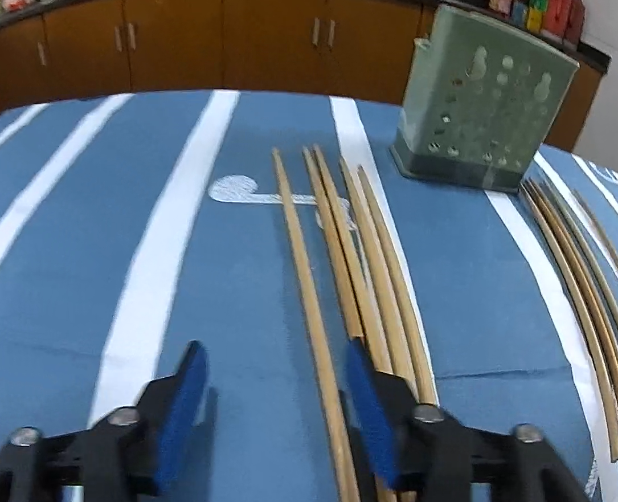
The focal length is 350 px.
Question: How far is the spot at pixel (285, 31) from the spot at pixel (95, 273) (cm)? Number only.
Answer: 127.6

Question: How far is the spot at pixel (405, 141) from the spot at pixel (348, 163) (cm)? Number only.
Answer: 5.3

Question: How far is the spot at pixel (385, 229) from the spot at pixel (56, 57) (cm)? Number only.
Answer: 154.3

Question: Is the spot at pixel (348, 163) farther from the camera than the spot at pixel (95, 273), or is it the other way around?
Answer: spot at pixel (348, 163)

